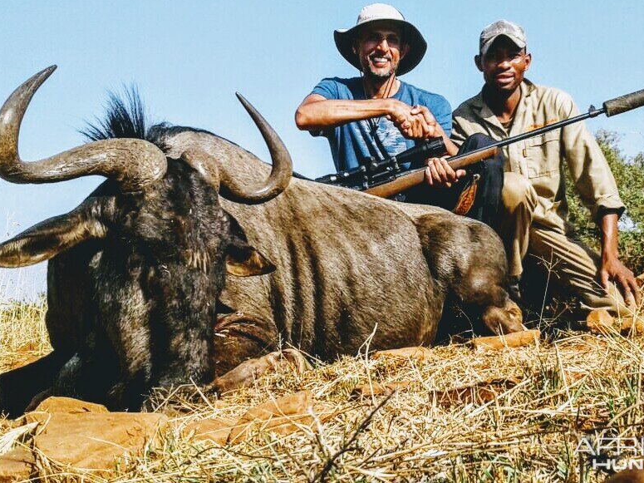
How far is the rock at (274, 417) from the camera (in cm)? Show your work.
Opposite edges: (227, 441), (333, 410)
Physical size: about 38.9 cm
Apparent size = sqrt((333 - 227)^2 + (441 - 410)^2) = 110 px
Focal length: about 760 px
Distance from the camera = focal length * physical size / apparent size = 760 * 38.9 / 110 = 268.8 cm
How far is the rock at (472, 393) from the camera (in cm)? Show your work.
Opposite edges: (430, 401), (516, 383)
Physical size: about 32.0 cm
Apparent size = sqrt((516 - 430)^2 + (401 - 383)^2) = 88 px
Distance from the camera = focal length * physical size / apparent size = 760 * 32.0 / 88 = 276.4 cm
